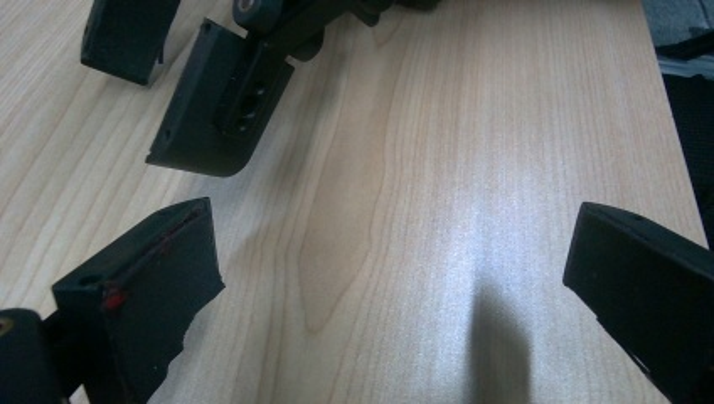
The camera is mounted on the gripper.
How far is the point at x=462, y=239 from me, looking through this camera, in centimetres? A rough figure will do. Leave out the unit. 12
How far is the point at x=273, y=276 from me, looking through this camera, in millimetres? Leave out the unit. 116
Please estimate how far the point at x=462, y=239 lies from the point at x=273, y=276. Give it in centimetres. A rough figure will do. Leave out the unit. 6
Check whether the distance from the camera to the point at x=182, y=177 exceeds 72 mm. yes
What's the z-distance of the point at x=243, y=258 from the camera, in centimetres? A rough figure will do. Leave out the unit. 12
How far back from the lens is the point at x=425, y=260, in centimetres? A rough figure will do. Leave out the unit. 12
